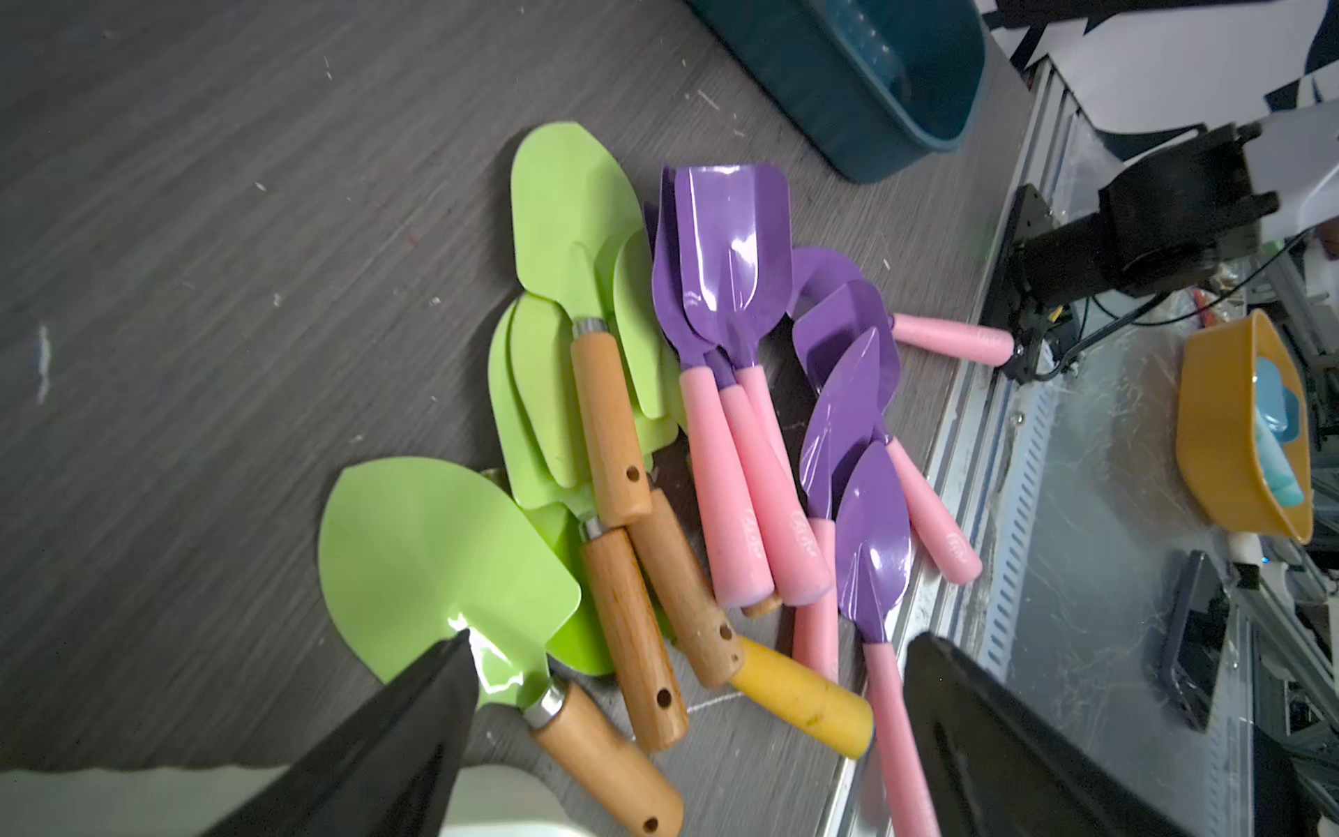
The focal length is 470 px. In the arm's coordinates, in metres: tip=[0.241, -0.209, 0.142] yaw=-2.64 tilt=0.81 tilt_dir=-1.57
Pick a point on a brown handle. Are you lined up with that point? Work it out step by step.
Brown handle: at (648, 684)
Where the gripper would land, going straight down: (564, 595)
Offset right in the picture ≈ 0.031 m
Offset up in the picture ≈ -0.032 m
Picture right, in the arm's axes = (cos(yaw), sin(yaw)) = (cos(-2.64), sin(-2.64)) = (-0.877, -0.481)
Picture up, in the arm's axes = (-sin(yaw), cos(yaw)) = (0.481, -0.877)
Move = offset right · picture right + offset up · picture up = 0.031 · (-0.877, -0.481) + (-0.032) · (0.481, -0.877) = (-0.043, 0.013) m
Target = tip + move = (0.241, -0.209) + (-0.043, 0.013) = (0.198, -0.196) m
Distance to move = √((-0.043)² + 0.013²) = 0.045 m
Lined up (within 0.02 m)? 0.045 ≥ 0.02, so no
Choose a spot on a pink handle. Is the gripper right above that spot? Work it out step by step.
Pink handle: at (741, 577)
Where the gripper would land, going straight down: (564, 595)
Offset right in the picture ≈ 0.065 m
Offset up in the picture ≈ 0.006 m
Picture right, in the arm's axes = (cos(yaw), sin(yaw)) = (cos(-2.64), sin(-2.64)) = (-0.877, -0.481)
Picture up, in the arm's axes = (-sin(yaw), cos(yaw)) = (0.481, -0.877)
Move = offset right · picture right + offset up · picture up = 0.065 · (-0.877, -0.481) + 0.006 · (0.481, -0.877) = (-0.054, -0.037) m
Target = tip + move = (0.241, -0.209) + (-0.054, -0.037) = (0.187, -0.246) m
Distance to move = √((-0.054)² + (-0.037)²) = 0.065 m
Lined up (within 0.02 m)? 0.065 ≥ 0.02, so no
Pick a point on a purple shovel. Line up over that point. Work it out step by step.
Purple shovel: at (872, 518)
Where the gripper would land, going straight down: (564, 595)
Offset right in the picture ≈ 0.191 m
Offset up in the picture ≈ 0.026 m
Picture right, in the arm's axes = (cos(yaw), sin(yaw)) = (cos(-2.64), sin(-2.64)) = (-0.877, -0.481)
Picture up, in the arm's axes = (-sin(yaw), cos(yaw)) = (0.481, -0.877)
Move = offset right · picture right + offset up · picture up = 0.191 · (-0.877, -0.481) + 0.026 · (0.481, -0.877) = (-0.155, -0.115) m
Target = tip + move = (0.241, -0.209) + (-0.155, -0.115) = (0.086, -0.324) m
Distance to move = √((-0.155)² + (-0.115)²) = 0.193 m
Lined up before the move (within 0.02 m)? 0.193 ≥ 0.02, so no
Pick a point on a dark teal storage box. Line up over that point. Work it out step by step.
Dark teal storage box: at (876, 120)
Where the gripper would land, going straight down: (564, 595)
Offset right in the picture ≈ 0.172 m
Offset up in the picture ≈ 0.250 m
Picture right, in the arm's axes = (cos(yaw), sin(yaw)) = (cos(-2.64), sin(-2.64)) = (-0.877, -0.481)
Picture up, in the arm's axes = (-sin(yaw), cos(yaw)) = (0.481, -0.877)
Move = offset right · picture right + offset up · picture up = 0.172 · (-0.877, -0.481) + 0.250 · (0.481, -0.877) = (-0.031, -0.302) m
Target = tip + move = (0.241, -0.209) + (-0.031, -0.302) = (0.210, -0.511) m
Distance to move = √((-0.031)² + (-0.302)²) = 0.304 m
Lined up before the move (within 0.02 m)? 0.304 ≥ 0.02, so no
